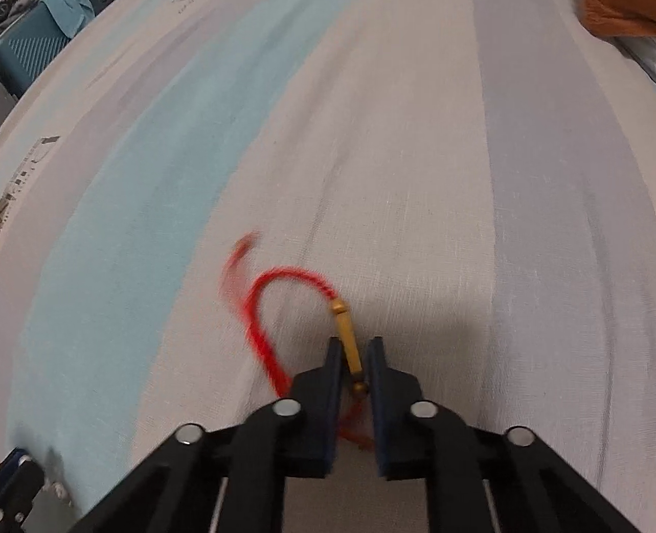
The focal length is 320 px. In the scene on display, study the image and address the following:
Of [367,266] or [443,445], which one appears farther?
[367,266]

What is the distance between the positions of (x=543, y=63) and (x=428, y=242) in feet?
0.84

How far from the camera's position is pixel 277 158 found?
6.88 inches

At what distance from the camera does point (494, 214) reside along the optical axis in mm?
143

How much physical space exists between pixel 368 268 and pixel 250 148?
0.11 m

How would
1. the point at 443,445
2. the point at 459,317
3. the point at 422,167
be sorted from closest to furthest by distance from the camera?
the point at 443,445 < the point at 459,317 < the point at 422,167

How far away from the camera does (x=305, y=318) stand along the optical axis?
13.1 cm

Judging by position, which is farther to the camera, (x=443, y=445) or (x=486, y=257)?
(x=486, y=257)

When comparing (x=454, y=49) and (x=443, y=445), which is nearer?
(x=443, y=445)

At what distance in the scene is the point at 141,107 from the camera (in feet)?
0.77

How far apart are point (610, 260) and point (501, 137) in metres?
0.10

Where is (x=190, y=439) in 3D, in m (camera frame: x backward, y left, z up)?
(-0.065, 0.036, -0.043)

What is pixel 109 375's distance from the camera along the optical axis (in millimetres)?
129

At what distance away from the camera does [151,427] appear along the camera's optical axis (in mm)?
116

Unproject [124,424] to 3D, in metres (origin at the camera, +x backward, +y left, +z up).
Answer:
(-0.117, 0.103, -0.077)

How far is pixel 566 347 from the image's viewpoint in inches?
4.28

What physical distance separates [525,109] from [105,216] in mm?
310

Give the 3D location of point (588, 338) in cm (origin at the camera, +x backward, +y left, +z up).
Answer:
(-10.8, -12.2, -3.4)

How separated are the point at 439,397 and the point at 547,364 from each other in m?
0.05

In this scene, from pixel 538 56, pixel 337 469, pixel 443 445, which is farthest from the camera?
pixel 538 56

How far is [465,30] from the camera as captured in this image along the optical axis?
0.23 meters

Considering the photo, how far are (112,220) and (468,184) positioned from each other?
0.728 feet

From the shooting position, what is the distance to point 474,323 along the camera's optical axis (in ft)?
0.40
